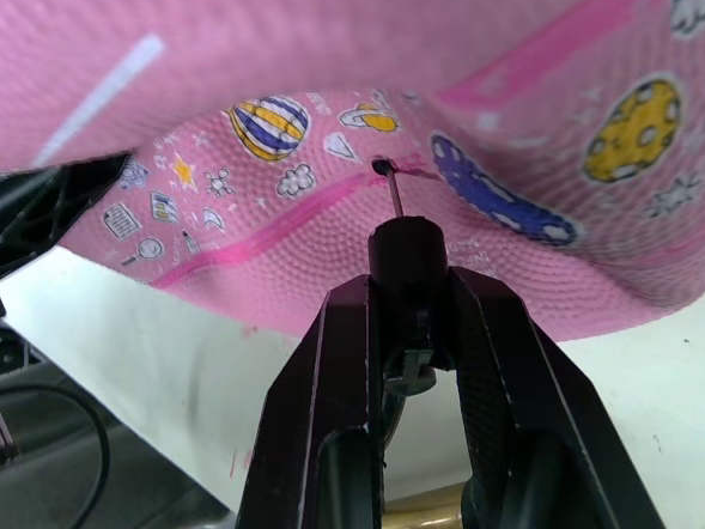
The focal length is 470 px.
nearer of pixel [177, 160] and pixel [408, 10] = pixel [408, 10]
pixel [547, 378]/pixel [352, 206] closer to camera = pixel [547, 378]
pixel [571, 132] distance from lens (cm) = 6
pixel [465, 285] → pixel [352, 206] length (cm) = 5
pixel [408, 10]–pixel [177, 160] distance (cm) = 8
